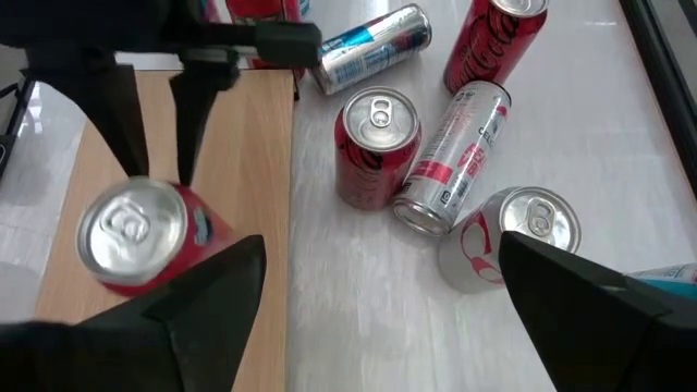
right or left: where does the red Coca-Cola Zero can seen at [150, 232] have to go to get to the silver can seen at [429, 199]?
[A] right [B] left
[A] right
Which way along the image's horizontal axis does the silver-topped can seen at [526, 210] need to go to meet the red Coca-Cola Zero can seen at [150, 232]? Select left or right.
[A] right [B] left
[B] left
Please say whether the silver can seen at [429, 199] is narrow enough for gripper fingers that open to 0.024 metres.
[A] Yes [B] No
[B] No
